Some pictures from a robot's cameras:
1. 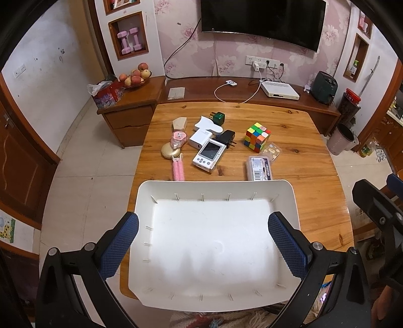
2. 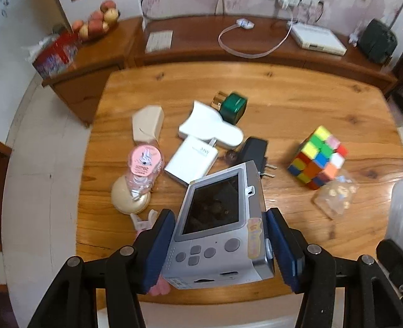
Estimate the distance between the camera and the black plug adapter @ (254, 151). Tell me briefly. 23.6 cm from the camera.
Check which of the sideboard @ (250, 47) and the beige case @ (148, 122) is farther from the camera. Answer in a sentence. The sideboard is further.
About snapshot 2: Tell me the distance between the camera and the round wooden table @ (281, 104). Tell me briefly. 29.2 cm, roughly.
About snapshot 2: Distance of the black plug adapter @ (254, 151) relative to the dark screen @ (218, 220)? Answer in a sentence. My estimate is 15.2 cm.
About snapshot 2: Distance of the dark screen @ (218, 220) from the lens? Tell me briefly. Approximately 10.3 cm.
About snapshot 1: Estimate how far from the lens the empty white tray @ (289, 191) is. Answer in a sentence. It's 28.3 cm away.
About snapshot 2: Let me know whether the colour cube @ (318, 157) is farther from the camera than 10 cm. yes
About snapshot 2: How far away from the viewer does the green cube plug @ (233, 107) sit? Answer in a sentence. It's about 24.6 cm away.
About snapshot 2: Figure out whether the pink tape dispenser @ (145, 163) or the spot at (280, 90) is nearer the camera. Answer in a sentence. That's the pink tape dispenser @ (145, 163).
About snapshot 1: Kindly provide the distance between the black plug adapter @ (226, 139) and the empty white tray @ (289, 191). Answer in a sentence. They're about 22.4 cm apart.
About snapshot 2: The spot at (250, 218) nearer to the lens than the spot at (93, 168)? yes
